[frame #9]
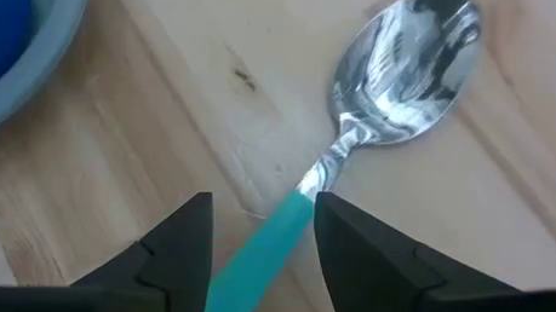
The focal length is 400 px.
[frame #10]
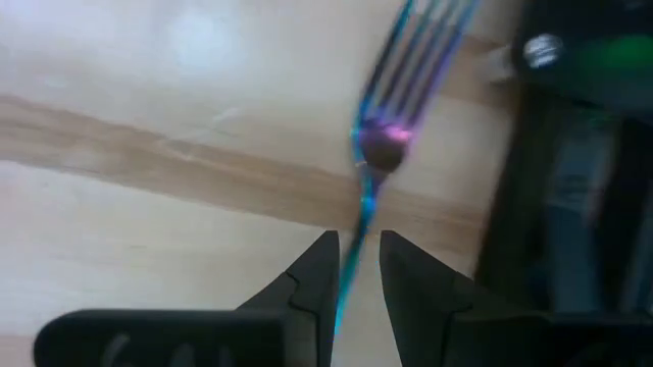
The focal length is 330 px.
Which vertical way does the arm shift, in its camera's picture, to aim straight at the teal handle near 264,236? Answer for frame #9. down
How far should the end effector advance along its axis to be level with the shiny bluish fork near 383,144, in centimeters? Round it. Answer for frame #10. 3
